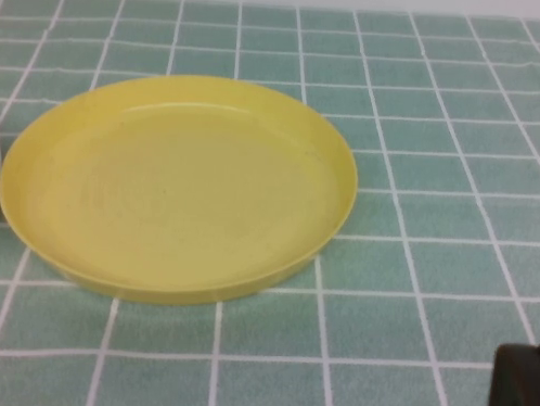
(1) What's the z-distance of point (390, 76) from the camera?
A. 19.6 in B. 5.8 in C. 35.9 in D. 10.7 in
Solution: A
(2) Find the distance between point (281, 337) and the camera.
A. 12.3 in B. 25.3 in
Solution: A
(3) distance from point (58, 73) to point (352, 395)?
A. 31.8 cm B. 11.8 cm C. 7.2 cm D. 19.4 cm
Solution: A
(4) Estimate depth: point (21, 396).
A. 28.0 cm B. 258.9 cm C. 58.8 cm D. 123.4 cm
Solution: A
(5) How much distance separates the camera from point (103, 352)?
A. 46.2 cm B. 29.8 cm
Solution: B
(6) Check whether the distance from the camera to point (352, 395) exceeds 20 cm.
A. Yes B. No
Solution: A
